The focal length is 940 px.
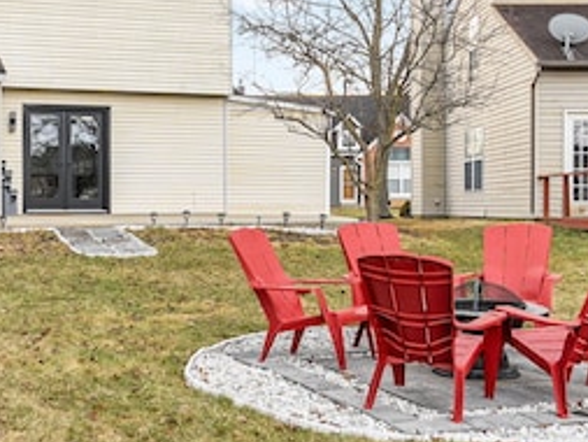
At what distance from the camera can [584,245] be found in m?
17.4

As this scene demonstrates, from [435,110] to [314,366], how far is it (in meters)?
13.8

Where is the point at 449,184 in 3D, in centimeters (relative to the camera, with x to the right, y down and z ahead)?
(447, -107, 2895)

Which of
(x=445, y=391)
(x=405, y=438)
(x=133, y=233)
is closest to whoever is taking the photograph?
(x=405, y=438)

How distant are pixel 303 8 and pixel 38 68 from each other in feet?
19.4

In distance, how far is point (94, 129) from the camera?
19432 mm

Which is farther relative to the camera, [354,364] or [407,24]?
[407,24]

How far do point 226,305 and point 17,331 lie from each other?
260 cm

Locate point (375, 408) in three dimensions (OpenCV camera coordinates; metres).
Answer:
(0.51, 1.22, 6.35)

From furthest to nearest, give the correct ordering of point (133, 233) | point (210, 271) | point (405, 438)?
point (133, 233)
point (210, 271)
point (405, 438)

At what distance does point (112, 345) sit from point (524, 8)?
784 inches

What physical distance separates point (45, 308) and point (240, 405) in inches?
156

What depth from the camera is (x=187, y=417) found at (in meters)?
6.06

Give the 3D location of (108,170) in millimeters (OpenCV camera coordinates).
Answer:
(-3890, -1050, 19458)

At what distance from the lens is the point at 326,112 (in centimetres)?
2027

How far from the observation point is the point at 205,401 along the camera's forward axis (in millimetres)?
6422

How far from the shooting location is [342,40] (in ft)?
68.5

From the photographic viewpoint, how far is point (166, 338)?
8.51 metres

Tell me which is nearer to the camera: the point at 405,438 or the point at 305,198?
the point at 405,438

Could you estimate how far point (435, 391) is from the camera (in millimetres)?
6913

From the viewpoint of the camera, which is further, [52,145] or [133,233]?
[52,145]

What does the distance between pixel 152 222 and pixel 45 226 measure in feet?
7.97

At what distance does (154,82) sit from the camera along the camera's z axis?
1971cm
